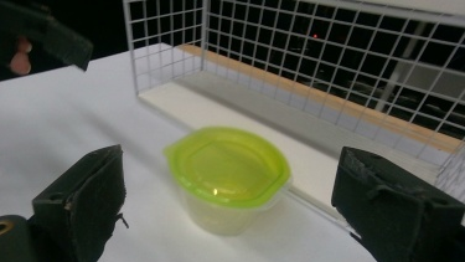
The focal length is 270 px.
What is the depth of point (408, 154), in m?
0.337
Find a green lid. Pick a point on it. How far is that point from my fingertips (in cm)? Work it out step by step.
Where the fingertips would meet: at (223, 164), depth: about 11.2 cm
Green lid: at (228, 167), depth: about 24.3 cm
Ahead = object depth - fingertip depth = 24.3 - 11.2 = 13.1 cm
Right of the fingertips: about 1.5 cm
Down from the fingertips: about 1.0 cm
Straight-line distance = sqrt(ahead^2 + right^2 + down^2) = sqrt(13.1^2 + 1.5^2 + 1.0^2) = 13.2 cm
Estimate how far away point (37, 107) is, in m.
0.414
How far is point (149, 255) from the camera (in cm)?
23.1
